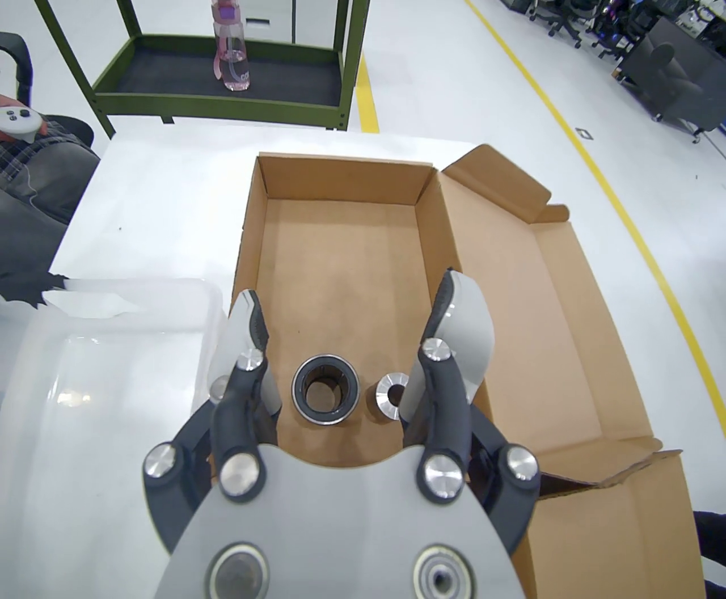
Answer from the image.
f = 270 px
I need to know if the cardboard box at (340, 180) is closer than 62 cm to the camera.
yes
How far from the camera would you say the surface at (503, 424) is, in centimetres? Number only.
21.0
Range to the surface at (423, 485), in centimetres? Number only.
5.5
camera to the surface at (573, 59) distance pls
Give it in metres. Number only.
2.414
